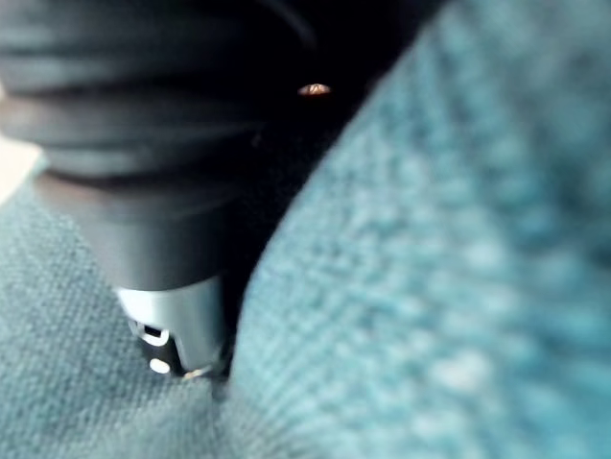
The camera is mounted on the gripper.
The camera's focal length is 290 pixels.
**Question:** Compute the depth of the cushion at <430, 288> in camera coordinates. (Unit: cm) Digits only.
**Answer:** 4.0

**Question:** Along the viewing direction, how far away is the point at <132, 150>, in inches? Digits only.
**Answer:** 2.4

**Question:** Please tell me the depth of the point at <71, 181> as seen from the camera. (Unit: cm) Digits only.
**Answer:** 6.7

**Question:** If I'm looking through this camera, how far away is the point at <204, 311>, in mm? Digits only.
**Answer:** 80

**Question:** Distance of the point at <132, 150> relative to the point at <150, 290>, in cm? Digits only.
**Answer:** 3.6

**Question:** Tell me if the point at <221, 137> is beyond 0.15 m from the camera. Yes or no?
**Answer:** no

